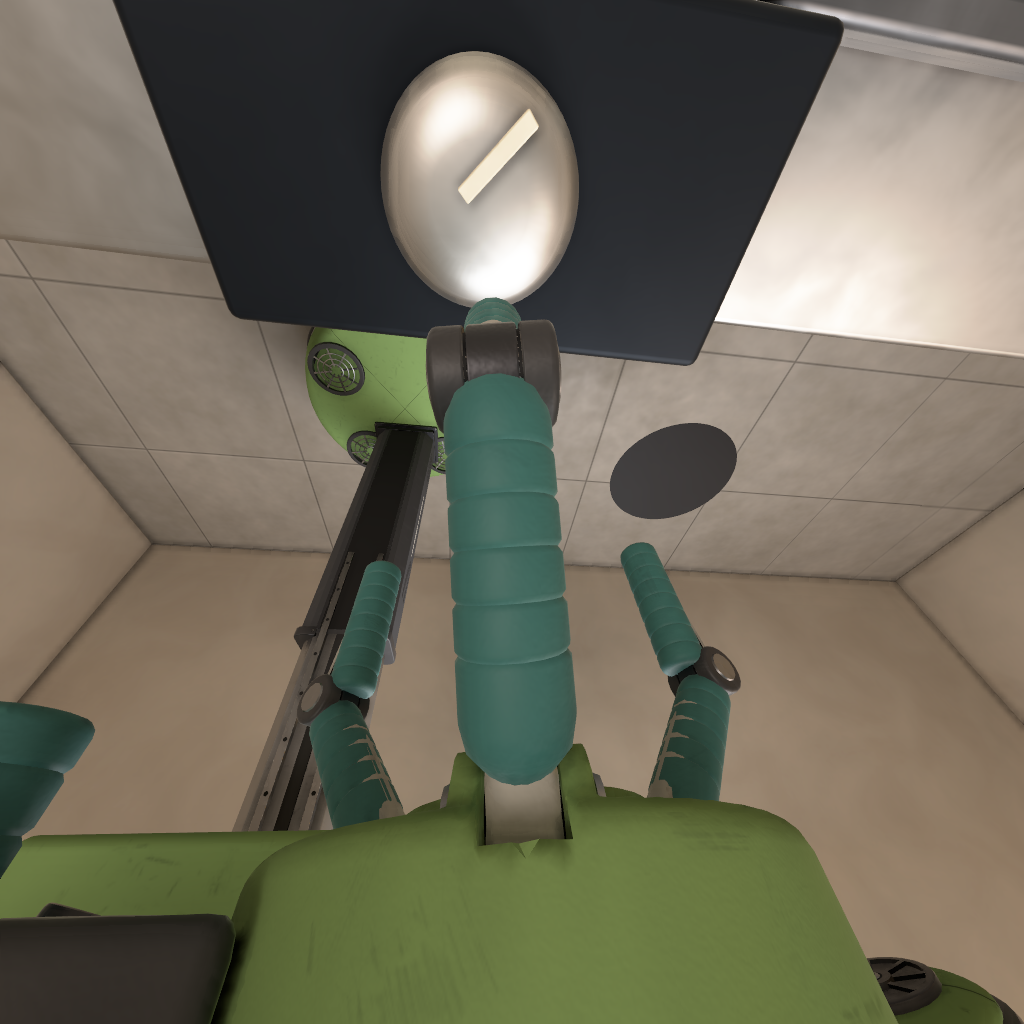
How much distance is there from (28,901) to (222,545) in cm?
180.5

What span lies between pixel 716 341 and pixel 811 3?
1.096 metres

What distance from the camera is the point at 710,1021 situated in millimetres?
28

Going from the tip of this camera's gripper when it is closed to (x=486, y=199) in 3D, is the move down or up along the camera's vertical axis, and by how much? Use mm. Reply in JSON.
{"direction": "up", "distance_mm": 161}

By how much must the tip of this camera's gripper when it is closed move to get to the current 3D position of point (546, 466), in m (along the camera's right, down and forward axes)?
(0.006, -0.003, -0.089)

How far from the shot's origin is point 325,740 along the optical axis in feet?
0.325

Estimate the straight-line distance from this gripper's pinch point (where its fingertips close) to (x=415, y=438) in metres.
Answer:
0.976

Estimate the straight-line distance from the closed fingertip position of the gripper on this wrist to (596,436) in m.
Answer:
1.341

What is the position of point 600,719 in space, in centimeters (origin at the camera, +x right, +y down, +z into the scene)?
(33.2, 77.8, 142.9)

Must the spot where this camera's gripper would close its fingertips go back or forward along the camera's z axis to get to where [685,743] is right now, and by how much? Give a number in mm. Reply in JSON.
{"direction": "back", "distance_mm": 42}

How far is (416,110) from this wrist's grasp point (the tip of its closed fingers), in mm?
200

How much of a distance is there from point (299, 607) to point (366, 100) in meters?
1.745

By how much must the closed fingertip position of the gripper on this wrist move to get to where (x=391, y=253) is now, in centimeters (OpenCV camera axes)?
(-7.7, -16.7, 11.8)

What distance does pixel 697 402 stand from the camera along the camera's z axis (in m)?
1.320

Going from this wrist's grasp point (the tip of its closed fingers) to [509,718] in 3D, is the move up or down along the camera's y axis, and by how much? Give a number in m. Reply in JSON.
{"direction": "down", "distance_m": 0.023}

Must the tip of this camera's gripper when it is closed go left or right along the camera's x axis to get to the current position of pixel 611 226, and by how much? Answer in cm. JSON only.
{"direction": "right", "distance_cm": 6.6}

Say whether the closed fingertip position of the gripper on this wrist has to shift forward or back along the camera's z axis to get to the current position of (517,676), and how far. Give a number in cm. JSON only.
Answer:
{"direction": "back", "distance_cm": 9.4}

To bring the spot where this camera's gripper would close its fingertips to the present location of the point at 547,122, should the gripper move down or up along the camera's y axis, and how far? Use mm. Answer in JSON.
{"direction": "up", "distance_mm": 187}

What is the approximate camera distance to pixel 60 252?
0.976 meters

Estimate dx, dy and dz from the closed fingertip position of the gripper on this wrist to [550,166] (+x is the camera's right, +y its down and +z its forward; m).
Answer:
(0.022, -0.174, 0.063)
